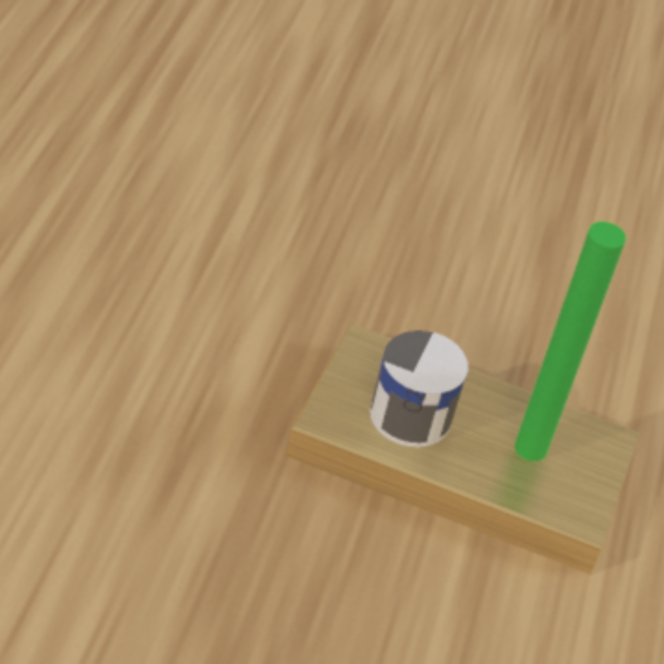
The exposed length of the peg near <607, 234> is 0.059 metres.
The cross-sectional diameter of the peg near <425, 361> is 0.017 metres.
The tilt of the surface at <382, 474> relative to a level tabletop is 89°.
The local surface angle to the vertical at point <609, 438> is 90°.
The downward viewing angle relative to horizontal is 45°.
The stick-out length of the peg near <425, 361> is 0.016 metres.
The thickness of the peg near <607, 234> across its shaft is 0.007 metres.
